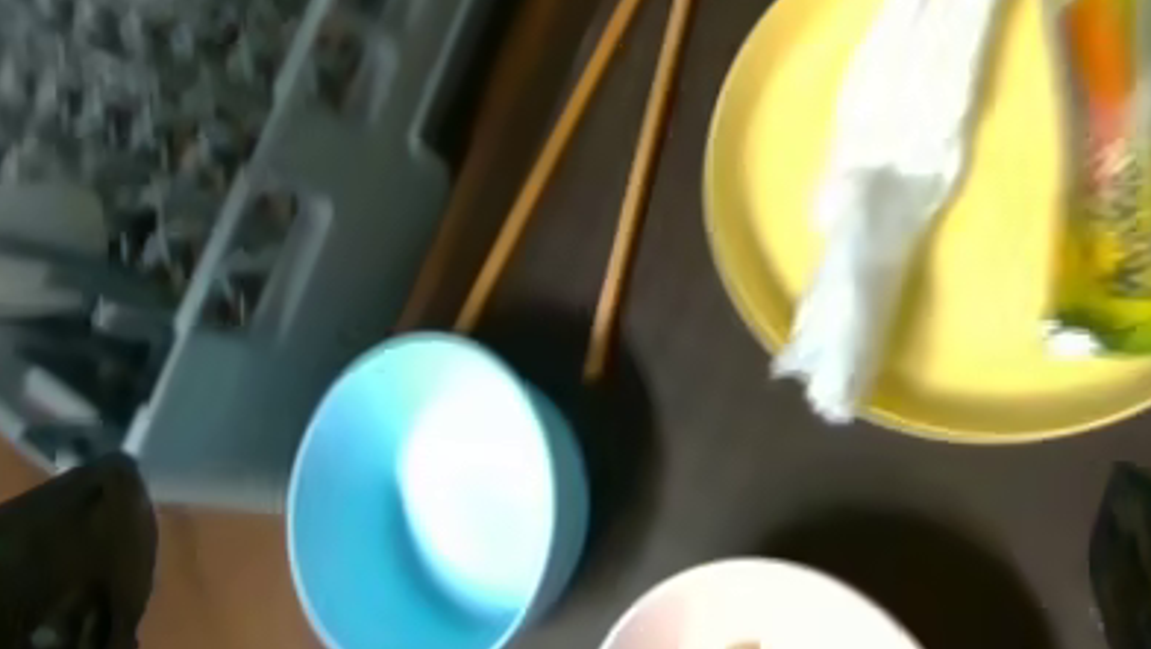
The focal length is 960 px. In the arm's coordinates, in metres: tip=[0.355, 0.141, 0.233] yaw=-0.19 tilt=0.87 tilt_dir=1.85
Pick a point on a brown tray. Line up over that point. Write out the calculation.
Brown tray: pixel (949, 524)
Going straight down, the gripper lands at: (974, 521)
Error right in the picture ~ -0.007 m
Error up in the picture ~ -0.001 m
Picture right, in the arm's axes = (cos(yaw), sin(yaw)) = (cos(-0.19), sin(-0.19)) = (0.982, -0.189)
Picture up, in the arm's axes = (-sin(yaw), cos(yaw)) = (0.189, 0.982)
Move = error right * picture right + error up * picture up = -0.007 * (0.982, -0.189) + (-0.001) * (0.189, 0.982) = (-0.007, 0.000) m
Target = tip + move = (0.355, 0.141) + (-0.007, 0.000) = (0.348, 0.141) m
Length of the move = sqrt((-0.007)**2 + 0.000**2) = 0.007 m
Already lined up (within 0.02 m)? 0.007 < 0.02, so yes
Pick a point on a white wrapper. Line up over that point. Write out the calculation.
White wrapper: pixel (908, 83)
Going straight down, the gripper lands at: (974, 521)
Error right in the picture ~ -0.004 m
Error up in the picture ~ 0.143 m
Picture right, in the arm's axes = (cos(yaw), sin(yaw)) = (cos(-0.19), sin(-0.19)) = (0.982, -0.189)
Picture up, in the arm's axes = (-sin(yaw), cos(yaw)) = (0.189, 0.982)
Move = error right * picture right + error up * picture up = -0.004 * (0.982, -0.189) + 0.143 * (0.189, 0.982) = (0.023, 0.141) m
Target = tip + move = (0.355, 0.141) + (0.023, 0.141) = (0.378, 0.282) m
Length of the move = sqrt(0.023**2 + 0.141**2) = 0.143 m
Already lined up (within 0.02 m)? 0.143 >= 0.02, so no
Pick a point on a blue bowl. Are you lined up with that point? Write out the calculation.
Blue bowl: pixel (438, 474)
Going straight down, the gripper lands at: (974, 521)
Error right in the picture ~ -0.204 m
Error up in the picture ~ 0.016 m
Picture right, in the arm's axes = (cos(yaw), sin(yaw)) = (cos(-0.19), sin(-0.19)) = (0.982, -0.189)
Picture up, in the arm's axes = (-sin(yaw), cos(yaw)) = (0.189, 0.982)
Move = error right * picture right + error up * picture up = -0.204 * (0.982, -0.189) + 0.016 * (0.189, 0.982) = (-0.197, 0.054) m
Target = tip + move = (0.355, 0.141) + (-0.197, 0.054) = (0.158, 0.195) m
Length of the move = sqrt((-0.197)**2 + 0.054**2) = 0.204 m
Lined up (within 0.02 m)? 0.204 >= 0.02, so no
